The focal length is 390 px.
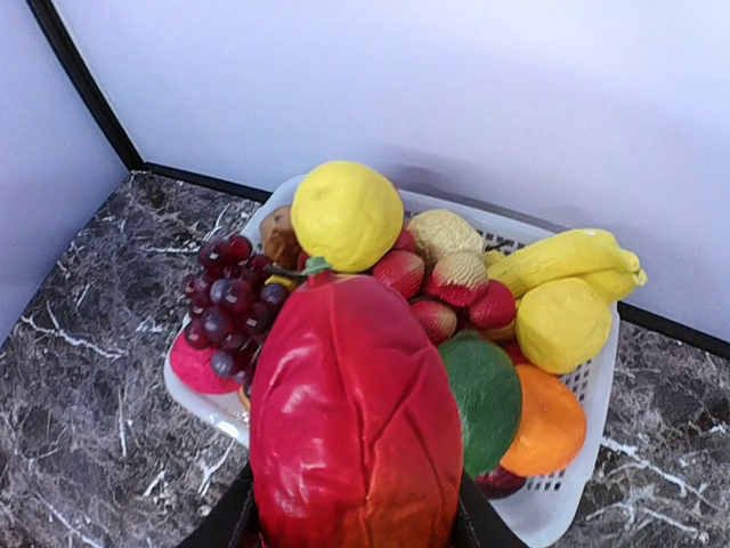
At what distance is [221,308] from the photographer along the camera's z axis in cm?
22.2

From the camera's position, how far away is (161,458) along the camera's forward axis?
0.361m

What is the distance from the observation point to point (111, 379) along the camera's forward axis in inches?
16.50

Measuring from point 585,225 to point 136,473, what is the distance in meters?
0.550

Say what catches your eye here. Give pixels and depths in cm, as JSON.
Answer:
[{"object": "white basket", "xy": [572, 502], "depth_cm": 20.8}, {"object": "red-orange fruit", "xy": [355, 424], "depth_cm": 6.4}]

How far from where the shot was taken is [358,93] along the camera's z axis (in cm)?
35.2

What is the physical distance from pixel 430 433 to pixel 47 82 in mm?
755

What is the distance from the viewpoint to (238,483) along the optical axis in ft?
0.260

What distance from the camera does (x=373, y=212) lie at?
0.244 metres

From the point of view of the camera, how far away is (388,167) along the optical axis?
1.375 ft

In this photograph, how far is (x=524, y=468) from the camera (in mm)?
221

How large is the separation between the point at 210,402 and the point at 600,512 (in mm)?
373

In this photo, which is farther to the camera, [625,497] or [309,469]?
[625,497]

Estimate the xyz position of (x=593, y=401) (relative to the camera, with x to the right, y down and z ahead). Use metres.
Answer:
(0.177, 0.094, 0.243)

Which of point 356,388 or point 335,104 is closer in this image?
point 356,388

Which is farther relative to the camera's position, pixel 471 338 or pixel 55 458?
pixel 55 458

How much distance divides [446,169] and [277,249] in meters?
0.188

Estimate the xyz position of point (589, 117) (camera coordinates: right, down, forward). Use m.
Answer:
(0.188, -0.126, 0.257)
